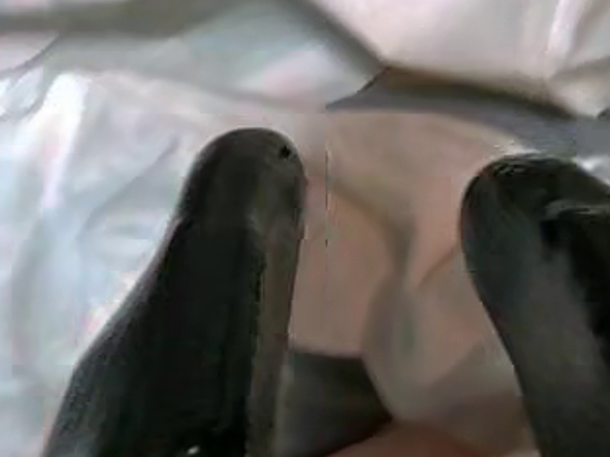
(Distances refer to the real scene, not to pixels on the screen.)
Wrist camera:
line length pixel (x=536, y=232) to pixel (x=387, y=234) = 4.7 inches
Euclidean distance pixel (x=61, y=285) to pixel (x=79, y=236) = 0.6 inches
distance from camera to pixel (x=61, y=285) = 9.4 inches
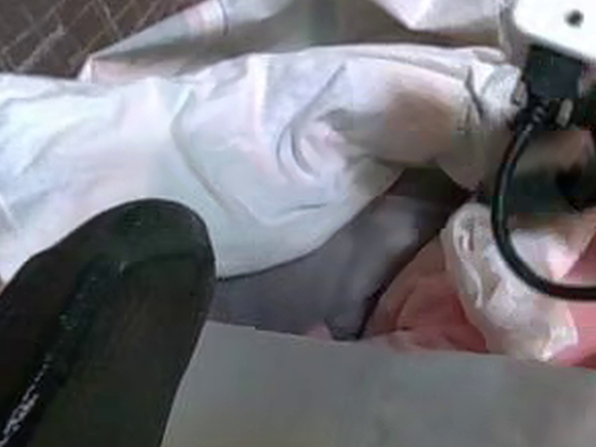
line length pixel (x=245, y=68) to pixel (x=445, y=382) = 8.8 inches
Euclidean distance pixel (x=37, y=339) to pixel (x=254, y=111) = 14.5 inches
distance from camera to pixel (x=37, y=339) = 2.7 inches
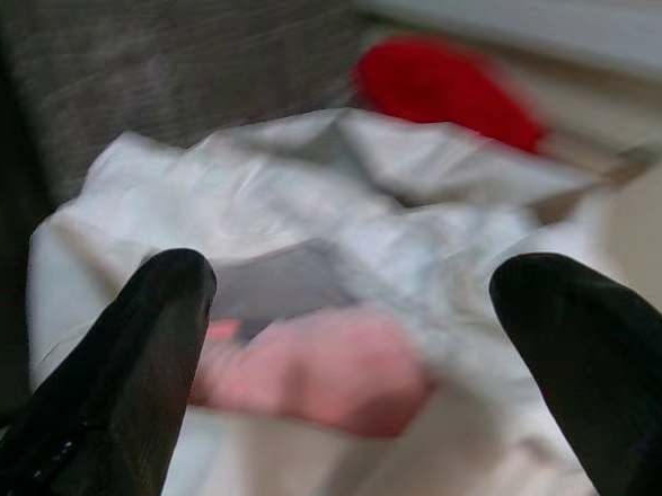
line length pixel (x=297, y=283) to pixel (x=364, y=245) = 2.6 inches
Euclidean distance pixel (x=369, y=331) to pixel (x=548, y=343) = 9.3 inches
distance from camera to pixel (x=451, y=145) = 13.4 inches
